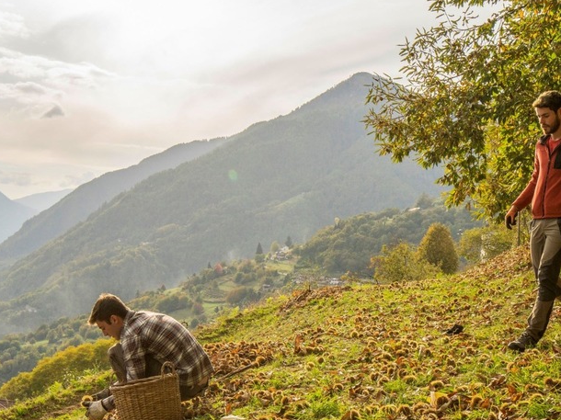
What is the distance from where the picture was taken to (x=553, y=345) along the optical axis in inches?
279

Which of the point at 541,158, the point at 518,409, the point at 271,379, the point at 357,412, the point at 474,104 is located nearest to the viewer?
the point at 518,409

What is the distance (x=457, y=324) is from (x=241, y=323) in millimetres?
8735

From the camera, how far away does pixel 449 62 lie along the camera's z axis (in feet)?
49.6

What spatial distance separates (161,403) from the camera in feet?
23.4

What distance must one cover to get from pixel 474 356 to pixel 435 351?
78cm

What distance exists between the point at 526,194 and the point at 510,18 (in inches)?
344

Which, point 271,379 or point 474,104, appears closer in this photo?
point 271,379

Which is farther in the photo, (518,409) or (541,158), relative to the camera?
(541,158)

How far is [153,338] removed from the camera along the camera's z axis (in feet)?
25.5

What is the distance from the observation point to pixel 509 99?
43.7 feet

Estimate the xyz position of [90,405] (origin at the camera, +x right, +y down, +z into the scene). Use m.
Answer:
(-2.62, 2.70, 8.14)

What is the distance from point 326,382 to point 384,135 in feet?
31.2

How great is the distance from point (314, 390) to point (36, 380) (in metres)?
40.6

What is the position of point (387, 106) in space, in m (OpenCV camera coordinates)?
(3.05, -2.96, 15.76)

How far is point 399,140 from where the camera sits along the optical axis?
1565 centimetres

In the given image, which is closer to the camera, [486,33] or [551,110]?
[551,110]

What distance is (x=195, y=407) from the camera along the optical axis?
25.9 ft

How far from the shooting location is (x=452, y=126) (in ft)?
47.9

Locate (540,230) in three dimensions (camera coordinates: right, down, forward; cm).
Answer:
(341, 26, 730)

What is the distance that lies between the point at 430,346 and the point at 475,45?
946 cm

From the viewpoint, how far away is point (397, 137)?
15650 mm

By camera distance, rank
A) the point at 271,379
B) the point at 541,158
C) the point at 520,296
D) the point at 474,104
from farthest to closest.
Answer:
the point at 474,104, the point at 520,296, the point at 271,379, the point at 541,158
